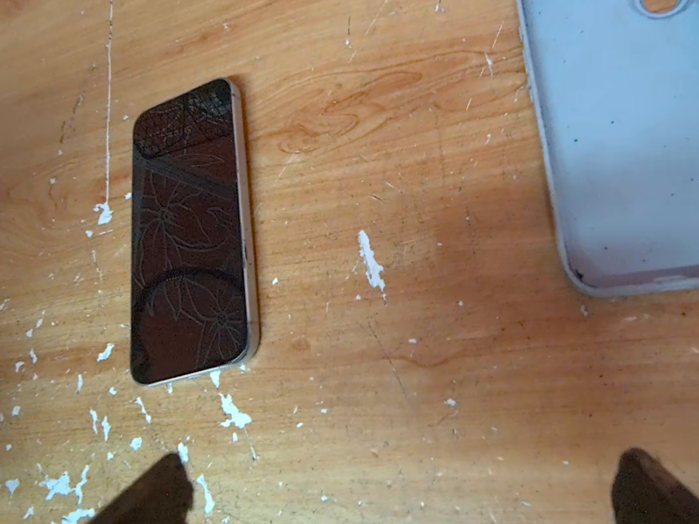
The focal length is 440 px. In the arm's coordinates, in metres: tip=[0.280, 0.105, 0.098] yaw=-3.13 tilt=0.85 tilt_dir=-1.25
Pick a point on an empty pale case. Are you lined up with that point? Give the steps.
Empty pale case: at (646, 113)
Going straight down, the gripper lands at: (472, 432)
Offset right in the image ≈ 0.079 m
Offset up in the image ≈ 0.113 m
Image right, in the arm's axes = (cos(yaw), sin(yaw)) = (cos(-3.13), sin(-3.13)) = (-1.000, -0.012)
Image up, in the arm's axes = (-sin(yaw), cos(yaw)) = (0.012, -1.000)
Move = offset right × image right + offset up × image up = 0.079 × (-1.000, -0.012) + 0.113 × (0.012, -1.000) = (-0.078, -0.114) m
Target = tip + move = (0.280, 0.105) + (-0.078, -0.114) = (0.202, -0.009) m
Distance to move = √((-0.078)² + (-0.114)²) = 0.138 m
Lined up (within 0.02 m)? 0.138 ≥ 0.02, so no
